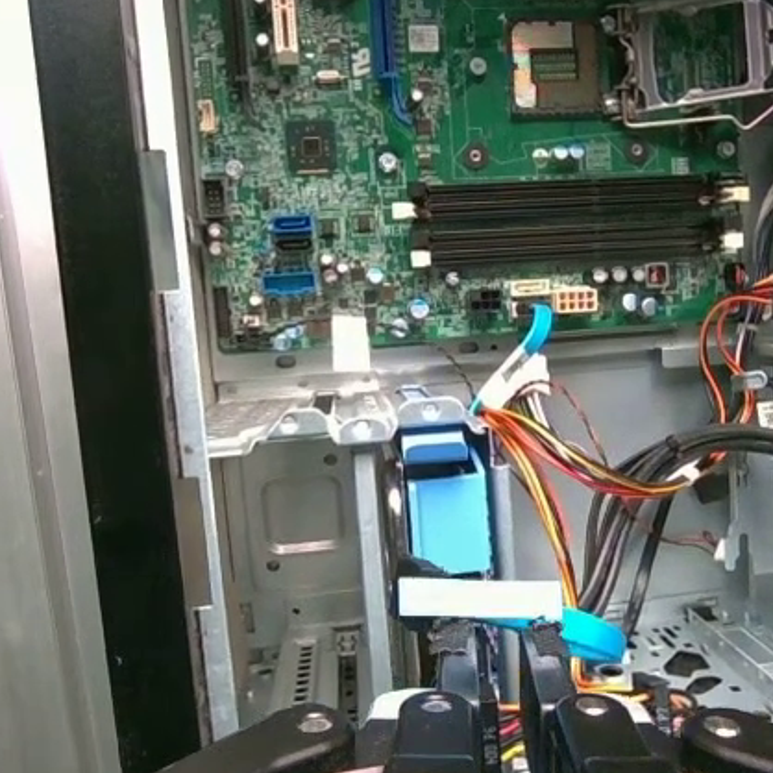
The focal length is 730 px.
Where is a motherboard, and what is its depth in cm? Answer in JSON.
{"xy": [457, 134], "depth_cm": 33.0}
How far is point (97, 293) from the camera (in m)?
0.165
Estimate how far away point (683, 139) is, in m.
0.344
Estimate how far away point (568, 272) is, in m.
0.339
